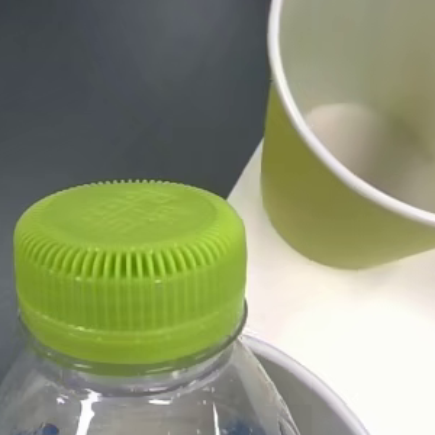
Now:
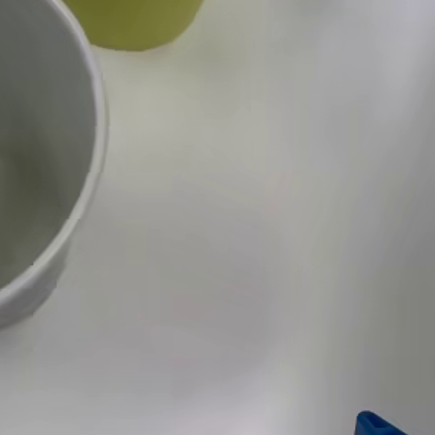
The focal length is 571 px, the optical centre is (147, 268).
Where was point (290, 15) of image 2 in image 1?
out of view
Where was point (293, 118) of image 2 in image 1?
out of view
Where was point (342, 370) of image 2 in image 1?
out of view
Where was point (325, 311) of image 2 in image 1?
out of view
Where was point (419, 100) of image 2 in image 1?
out of view
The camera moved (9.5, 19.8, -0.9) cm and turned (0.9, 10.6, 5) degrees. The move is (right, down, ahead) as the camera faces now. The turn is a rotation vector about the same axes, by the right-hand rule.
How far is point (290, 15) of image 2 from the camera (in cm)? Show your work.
Same point in image 1: out of view, so can't triangulate
Depth by eye ≈ 56.5 cm
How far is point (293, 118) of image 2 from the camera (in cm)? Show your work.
Same point in image 1: out of view, so can't triangulate
Depth by eye ≈ 53.9 cm
